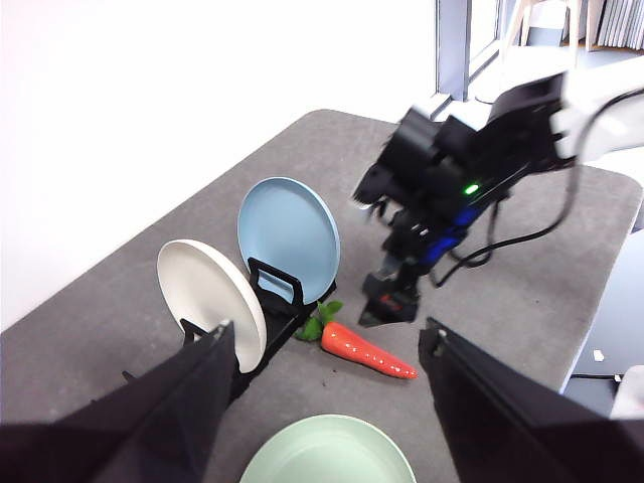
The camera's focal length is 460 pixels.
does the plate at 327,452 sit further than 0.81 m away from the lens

no

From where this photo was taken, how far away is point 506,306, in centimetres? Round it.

The camera is 67 cm from point 506,306.

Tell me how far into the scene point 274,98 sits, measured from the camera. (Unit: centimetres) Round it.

I'd say 109 cm.

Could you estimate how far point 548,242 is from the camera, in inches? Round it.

Depth: 30 in.

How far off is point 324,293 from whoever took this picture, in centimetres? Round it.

It's roughly 66 cm from the lens.

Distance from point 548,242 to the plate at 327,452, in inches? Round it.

Roughly 19 in.

